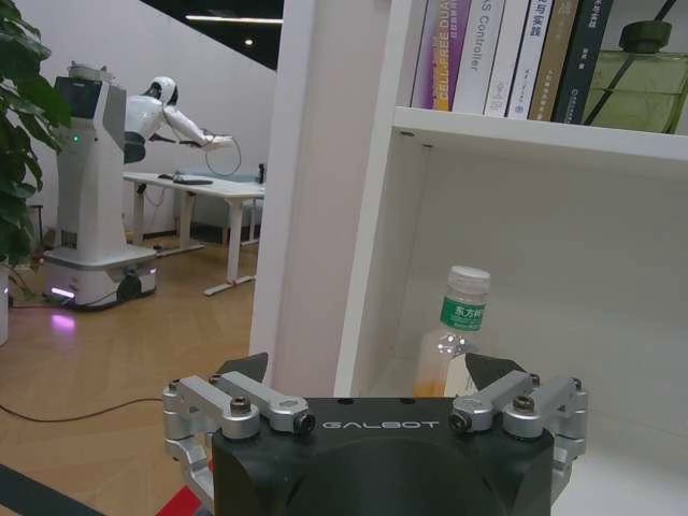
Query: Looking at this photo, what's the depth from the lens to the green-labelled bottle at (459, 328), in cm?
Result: Looking through the camera, the green-labelled bottle at (459, 328) is about 41.8 cm away.
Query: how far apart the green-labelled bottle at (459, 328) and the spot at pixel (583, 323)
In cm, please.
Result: In the real scene, the green-labelled bottle at (459, 328) and the spot at pixel (583, 323) are separated by 27.4 cm, point to point.
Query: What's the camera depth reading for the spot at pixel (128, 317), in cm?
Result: The spot at pixel (128, 317) sits 244.1 cm from the camera.
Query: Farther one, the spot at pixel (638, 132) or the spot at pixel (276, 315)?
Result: Measured from the camera, the farther of the spot at pixel (638, 132) and the spot at pixel (276, 315) is the spot at pixel (276, 315).
